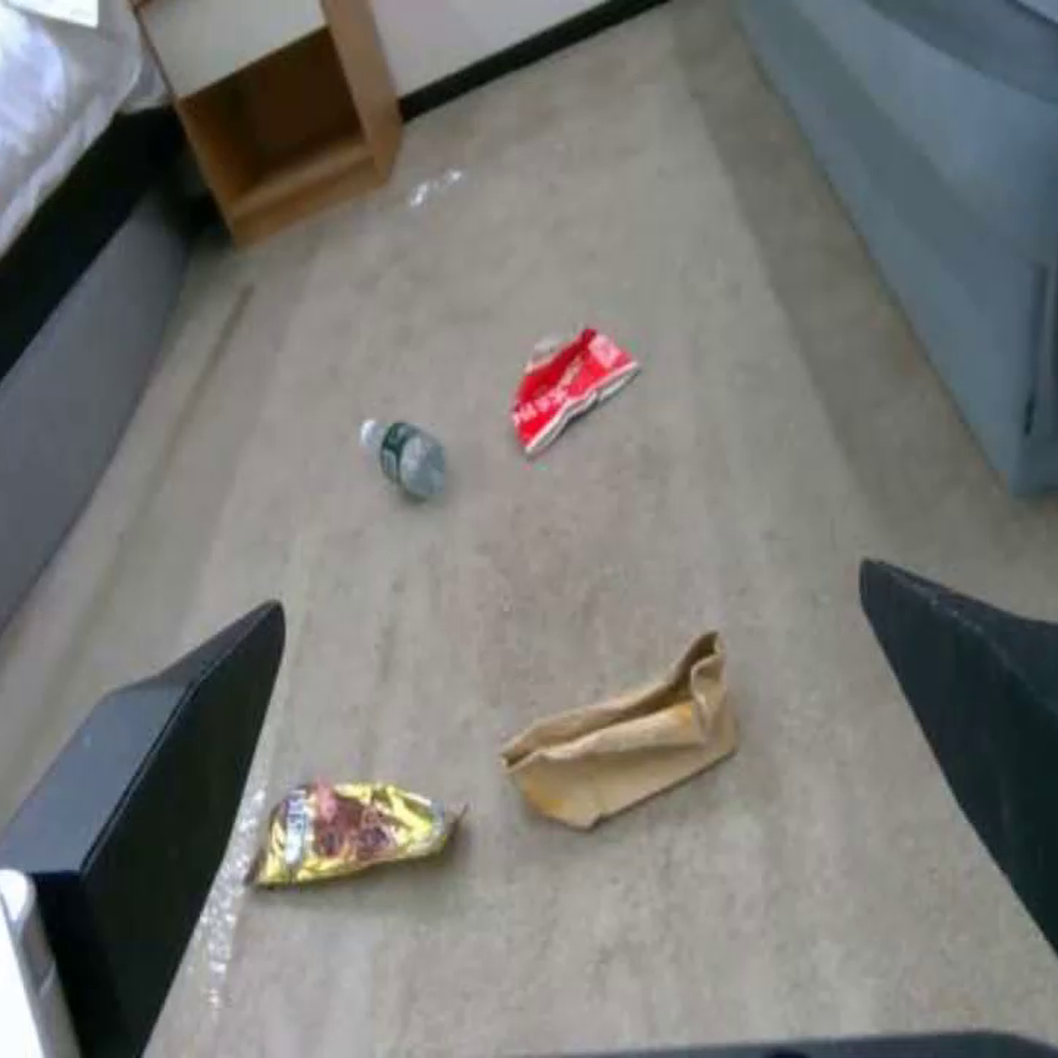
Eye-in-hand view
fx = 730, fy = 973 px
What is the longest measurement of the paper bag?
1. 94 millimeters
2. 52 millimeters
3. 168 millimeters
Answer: 3
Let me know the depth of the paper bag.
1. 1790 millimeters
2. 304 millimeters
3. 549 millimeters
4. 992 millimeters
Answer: 3
